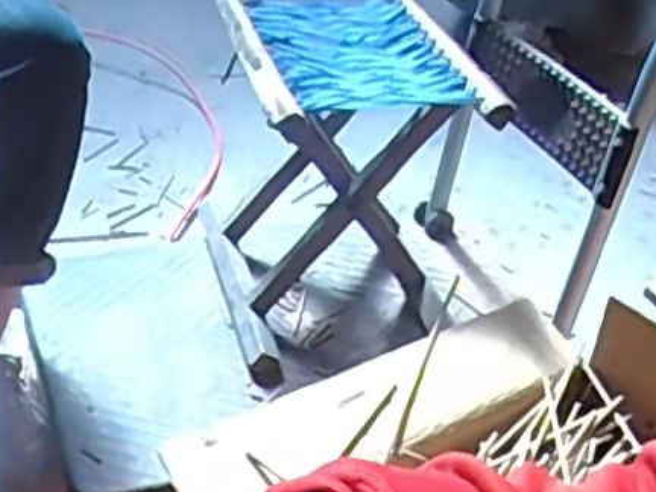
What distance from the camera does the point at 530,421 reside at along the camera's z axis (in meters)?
0.85

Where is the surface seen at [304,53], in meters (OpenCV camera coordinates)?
(-0.026, -0.209, 1.046)

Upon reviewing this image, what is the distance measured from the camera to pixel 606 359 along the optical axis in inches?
34.11

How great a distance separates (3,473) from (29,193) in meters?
0.27

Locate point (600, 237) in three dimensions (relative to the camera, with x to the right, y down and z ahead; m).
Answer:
(0.273, -0.009, 0.997)

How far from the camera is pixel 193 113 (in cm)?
170.6

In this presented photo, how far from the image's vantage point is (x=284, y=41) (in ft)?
3.47

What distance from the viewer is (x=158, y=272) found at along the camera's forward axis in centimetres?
113.4

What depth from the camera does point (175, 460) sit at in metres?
0.75

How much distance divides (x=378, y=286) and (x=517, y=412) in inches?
12.39

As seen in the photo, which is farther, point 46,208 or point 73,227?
point 73,227

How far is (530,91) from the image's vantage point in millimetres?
1055

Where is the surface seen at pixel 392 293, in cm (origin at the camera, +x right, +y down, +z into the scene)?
(7.5, 5.6, 114.9)

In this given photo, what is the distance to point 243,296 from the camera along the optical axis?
3.508ft

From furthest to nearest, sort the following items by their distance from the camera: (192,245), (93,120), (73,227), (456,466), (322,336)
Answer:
(93,120), (73,227), (192,245), (322,336), (456,466)

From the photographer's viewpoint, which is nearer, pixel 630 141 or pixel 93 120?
pixel 630 141

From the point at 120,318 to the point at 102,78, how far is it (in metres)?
0.76

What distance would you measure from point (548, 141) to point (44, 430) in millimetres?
611

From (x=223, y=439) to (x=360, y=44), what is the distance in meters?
0.50

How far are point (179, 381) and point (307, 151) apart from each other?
28.0cm

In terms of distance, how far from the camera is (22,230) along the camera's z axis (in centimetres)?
93.0

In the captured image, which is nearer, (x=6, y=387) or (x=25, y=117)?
(x=25, y=117)

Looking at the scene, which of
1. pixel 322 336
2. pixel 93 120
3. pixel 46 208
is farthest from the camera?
pixel 93 120
